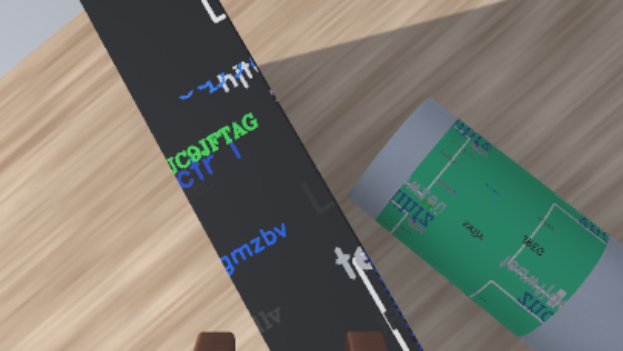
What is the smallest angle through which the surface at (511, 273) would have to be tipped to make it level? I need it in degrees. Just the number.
29

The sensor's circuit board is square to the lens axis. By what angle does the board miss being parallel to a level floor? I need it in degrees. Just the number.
10

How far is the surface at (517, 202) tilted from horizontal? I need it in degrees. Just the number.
20

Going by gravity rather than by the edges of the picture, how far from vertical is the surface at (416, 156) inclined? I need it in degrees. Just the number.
87

